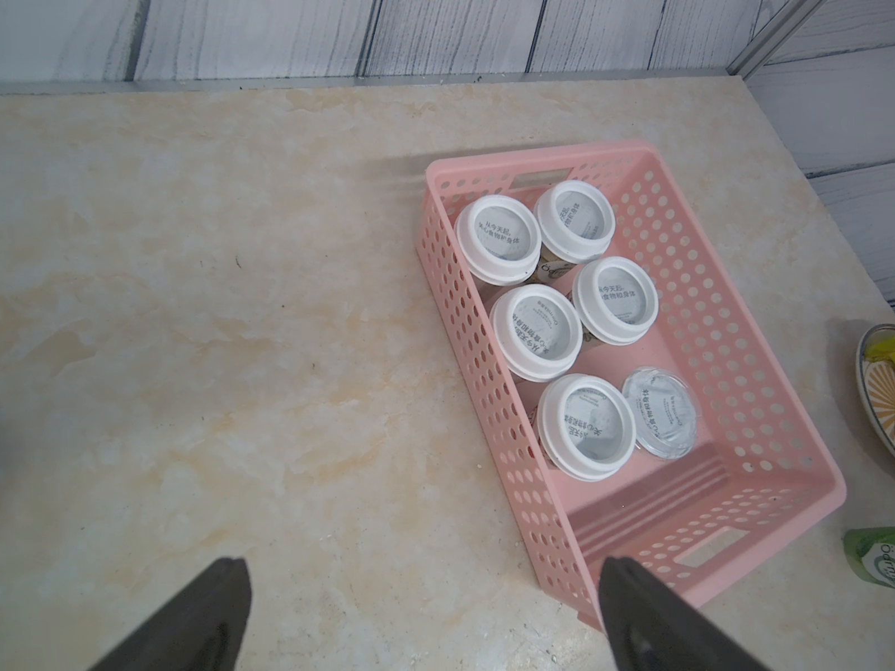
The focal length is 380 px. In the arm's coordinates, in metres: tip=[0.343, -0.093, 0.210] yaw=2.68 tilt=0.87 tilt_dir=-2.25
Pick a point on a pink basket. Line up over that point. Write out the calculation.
Pink basket: pixel (537, 153)
Where the gripper would land: (345, 527)
Offset right in the image ≈ 0.141 m
Offset up in the image ≈ 0.279 m
Image right, in the arm's axes = (cos(yaw), sin(yaw)) = (cos(2.68), sin(2.68)) = (-0.895, 0.445)
Image up, in the arm's axes = (-sin(yaw), cos(yaw)) = (-0.445, -0.895)
Move = offset right × image right + offset up × image up = 0.141 × (-0.895, 0.445) + 0.279 × (-0.445, -0.895) = (-0.250, -0.187) m
New position = tip + move = (0.343, -0.093) + (-0.250, -0.187) = (0.093, -0.280) m
Distance to move = √((-0.250)² + (-0.187)²) = 0.312 m
Lined up already (within 0.02 m)? 0.312 ≥ 0.02, so no
